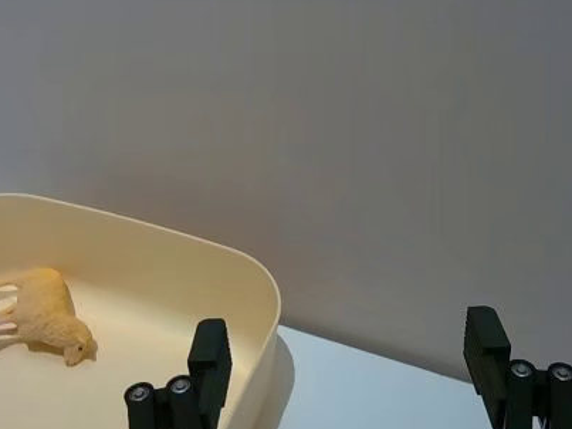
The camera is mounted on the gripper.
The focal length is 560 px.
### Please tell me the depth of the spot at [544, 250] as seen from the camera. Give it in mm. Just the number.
299

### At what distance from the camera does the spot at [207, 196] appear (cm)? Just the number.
37.1

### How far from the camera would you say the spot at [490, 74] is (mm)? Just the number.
252

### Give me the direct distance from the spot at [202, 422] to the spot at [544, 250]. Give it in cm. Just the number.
22.8

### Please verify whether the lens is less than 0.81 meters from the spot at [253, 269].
yes

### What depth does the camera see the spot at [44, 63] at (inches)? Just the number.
13.9

